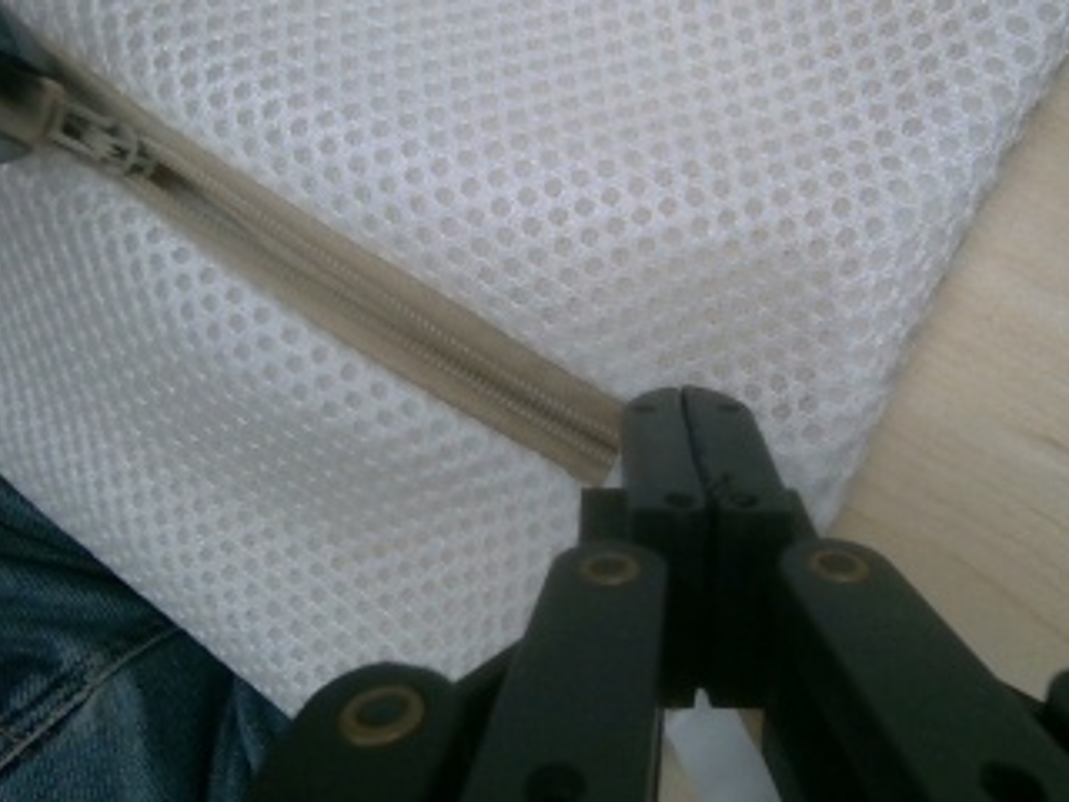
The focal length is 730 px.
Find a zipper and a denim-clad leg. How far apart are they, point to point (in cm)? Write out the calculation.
Zipper: pixel (382, 309), depth ≈ 10.2 cm
Denim-clad leg: pixel (71, 703), depth ≈ 19.9 cm
Difference in the image plane ≈ 15.2 cm
Depth difference = 19.9 - 10.2 = 9.7 cm
Straight-line distance = sqrt(difference in the image plane^2 + depth difference^2) = sqrt(15.2^2 + 9.7^2) = 18.0 cm
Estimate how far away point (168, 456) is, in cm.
12.5
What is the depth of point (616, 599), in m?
0.062
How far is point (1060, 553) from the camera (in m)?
0.105
